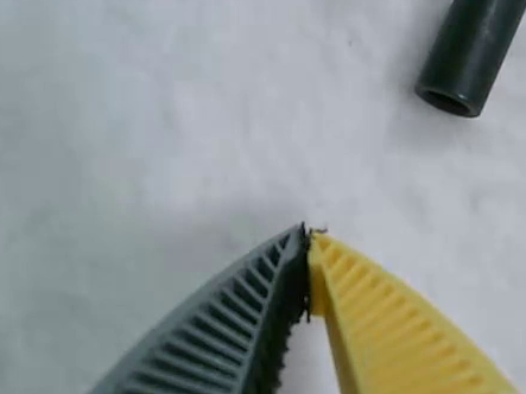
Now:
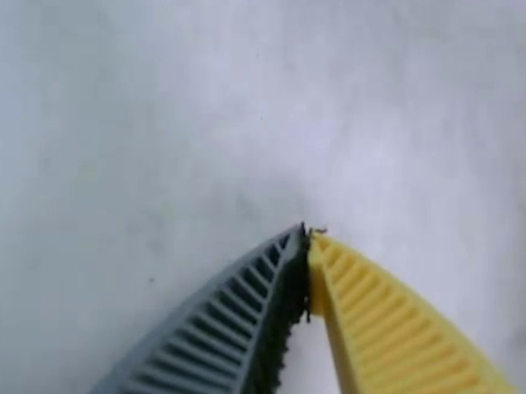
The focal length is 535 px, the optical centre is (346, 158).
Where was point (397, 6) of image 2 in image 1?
[154, 69]
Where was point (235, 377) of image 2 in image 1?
on the gripper
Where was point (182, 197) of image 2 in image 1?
[12, 321]
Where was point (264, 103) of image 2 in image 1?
[60, 203]
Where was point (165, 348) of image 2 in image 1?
on the gripper
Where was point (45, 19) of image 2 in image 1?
out of view
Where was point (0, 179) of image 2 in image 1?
out of view
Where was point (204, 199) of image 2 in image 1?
[33, 315]
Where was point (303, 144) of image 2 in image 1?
[108, 228]
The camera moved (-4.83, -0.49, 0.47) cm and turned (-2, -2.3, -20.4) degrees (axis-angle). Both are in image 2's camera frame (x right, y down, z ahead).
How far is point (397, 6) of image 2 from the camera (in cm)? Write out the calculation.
Match in image 1: (154, 69)
Lens distortion: small
Corrected for the turn = (154, 69) rotated by (2, 2.3, 20.4) degrees = (222, -6)
Disparity in x = 222 - 397 = -175 px
Pixels from centre = 222 - 346 = -124 px
Depth = (focal length * move right - pixels from centre * move ahead) / disparity = (535 * (-4.83) - (-124) * 0.47) / (-175) = (-2584.05 - (-58.28)) / (-175) = -2525.77 / (-175) = 14.4 cm
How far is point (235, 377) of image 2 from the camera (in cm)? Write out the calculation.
Match in image 1: it moves with the camera, so can't triangulate
Depth: about 8.4 cm
